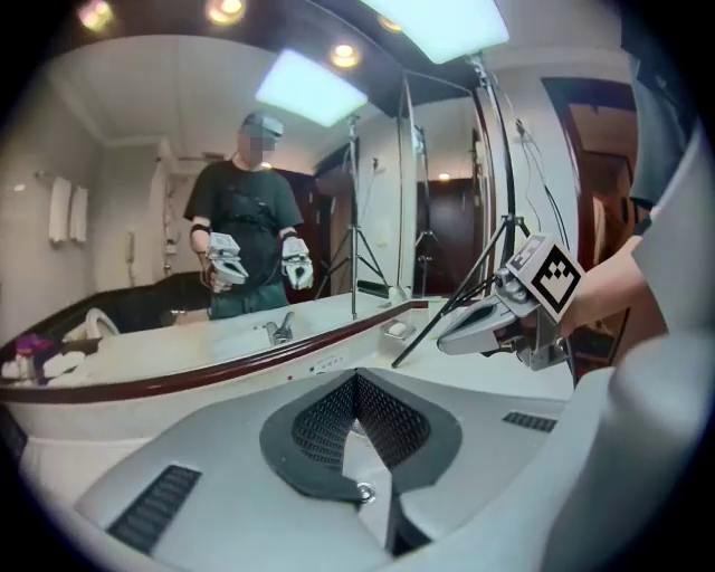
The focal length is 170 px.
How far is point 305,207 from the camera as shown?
1.687 m

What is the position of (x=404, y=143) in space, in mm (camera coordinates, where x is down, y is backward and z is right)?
(-850, -823, 307)

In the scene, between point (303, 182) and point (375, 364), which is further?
point (303, 182)

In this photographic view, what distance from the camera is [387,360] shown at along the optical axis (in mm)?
468

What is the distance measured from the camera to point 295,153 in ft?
4.796

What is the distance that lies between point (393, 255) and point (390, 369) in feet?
2.295

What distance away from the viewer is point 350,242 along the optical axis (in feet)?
2.604

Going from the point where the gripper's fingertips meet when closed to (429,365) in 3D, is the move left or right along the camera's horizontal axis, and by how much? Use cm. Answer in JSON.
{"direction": "right", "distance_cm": 21.1}

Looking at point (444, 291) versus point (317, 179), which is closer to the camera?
point (444, 291)

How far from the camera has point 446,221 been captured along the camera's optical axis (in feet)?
2.553

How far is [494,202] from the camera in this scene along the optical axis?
0.559m

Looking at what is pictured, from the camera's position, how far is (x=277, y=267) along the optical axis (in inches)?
32.32

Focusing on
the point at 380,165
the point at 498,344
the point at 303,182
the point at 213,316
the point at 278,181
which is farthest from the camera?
the point at 303,182

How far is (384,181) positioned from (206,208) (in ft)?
3.222

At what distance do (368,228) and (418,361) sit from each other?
852 mm

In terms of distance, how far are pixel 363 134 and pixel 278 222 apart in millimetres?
949

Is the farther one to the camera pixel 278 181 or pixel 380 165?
pixel 380 165

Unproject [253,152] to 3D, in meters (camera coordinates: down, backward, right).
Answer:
(-0.625, -0.607, -0.483)

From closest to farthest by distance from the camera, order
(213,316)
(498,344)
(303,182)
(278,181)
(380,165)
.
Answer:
(498,344) < (213,316) < (278,181) < (380,165) < (303,182)

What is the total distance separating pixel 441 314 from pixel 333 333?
27.1cm

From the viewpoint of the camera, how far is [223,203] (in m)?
0.595

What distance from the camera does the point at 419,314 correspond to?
1.994 ft

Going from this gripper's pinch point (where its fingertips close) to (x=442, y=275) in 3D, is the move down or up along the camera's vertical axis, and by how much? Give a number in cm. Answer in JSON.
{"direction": "up", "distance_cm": 9.5}

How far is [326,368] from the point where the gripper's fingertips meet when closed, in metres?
0.316

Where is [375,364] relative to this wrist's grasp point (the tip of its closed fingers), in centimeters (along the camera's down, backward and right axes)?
(18.0, -34.0, 5.4)

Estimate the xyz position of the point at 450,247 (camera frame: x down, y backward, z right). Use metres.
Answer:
(-0.184, -0.784, 0.495)

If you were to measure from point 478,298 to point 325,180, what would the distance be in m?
1.760
